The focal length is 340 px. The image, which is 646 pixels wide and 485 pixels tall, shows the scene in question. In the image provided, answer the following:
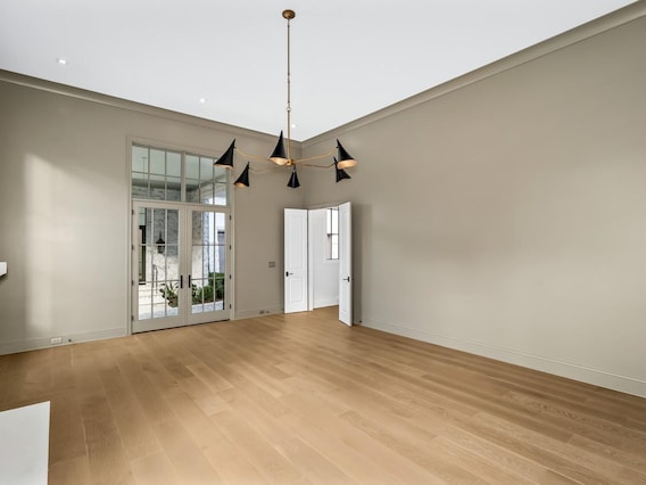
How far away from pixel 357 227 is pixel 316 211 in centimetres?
164

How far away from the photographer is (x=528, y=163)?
412 centimetres

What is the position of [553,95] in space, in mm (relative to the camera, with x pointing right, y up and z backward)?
(2606, 1671, -3932)

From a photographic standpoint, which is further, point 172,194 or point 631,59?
point 172,194

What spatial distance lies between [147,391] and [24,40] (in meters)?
4.09

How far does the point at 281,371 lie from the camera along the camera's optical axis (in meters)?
3.87

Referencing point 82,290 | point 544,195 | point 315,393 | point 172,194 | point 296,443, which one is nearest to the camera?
point 296,443

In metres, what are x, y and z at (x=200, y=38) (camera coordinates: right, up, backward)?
(-1.36, 2.26, -3.70)

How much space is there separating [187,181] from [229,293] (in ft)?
7.22

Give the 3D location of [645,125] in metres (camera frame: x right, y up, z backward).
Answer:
(3.11, 1.13, -3.38)

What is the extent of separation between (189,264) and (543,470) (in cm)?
537

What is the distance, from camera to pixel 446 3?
3.29 metres

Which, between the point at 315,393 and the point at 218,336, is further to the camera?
the point at 218,336

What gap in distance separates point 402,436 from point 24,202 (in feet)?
17.8

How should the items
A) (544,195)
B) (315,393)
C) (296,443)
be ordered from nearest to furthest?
(296,443)
(315,393)
(544,195)

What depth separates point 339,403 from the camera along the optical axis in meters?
3.11

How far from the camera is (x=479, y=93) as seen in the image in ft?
15.0

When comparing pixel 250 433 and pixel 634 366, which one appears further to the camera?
pixel 634 366

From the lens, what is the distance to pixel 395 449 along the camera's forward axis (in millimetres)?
2425

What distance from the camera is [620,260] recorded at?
138 inches

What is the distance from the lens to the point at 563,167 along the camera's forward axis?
385 centimetres

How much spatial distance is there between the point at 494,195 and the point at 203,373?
4.17 meters

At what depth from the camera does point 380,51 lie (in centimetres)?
402
